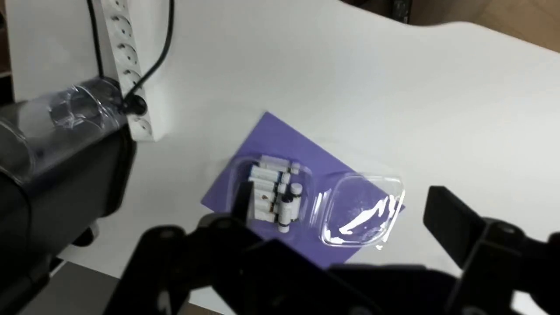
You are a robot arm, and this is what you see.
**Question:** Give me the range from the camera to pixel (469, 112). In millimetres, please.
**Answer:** 522 mm

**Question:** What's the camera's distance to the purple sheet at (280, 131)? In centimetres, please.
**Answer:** 57.9 cm

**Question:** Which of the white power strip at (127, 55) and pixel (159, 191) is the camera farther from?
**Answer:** Pixel (159, 191)

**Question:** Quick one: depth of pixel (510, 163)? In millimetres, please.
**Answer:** 551 mm

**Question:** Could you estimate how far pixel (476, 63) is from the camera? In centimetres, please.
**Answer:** 49.0 cm

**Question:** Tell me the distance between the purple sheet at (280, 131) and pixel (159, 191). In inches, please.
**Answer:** 11.9 in

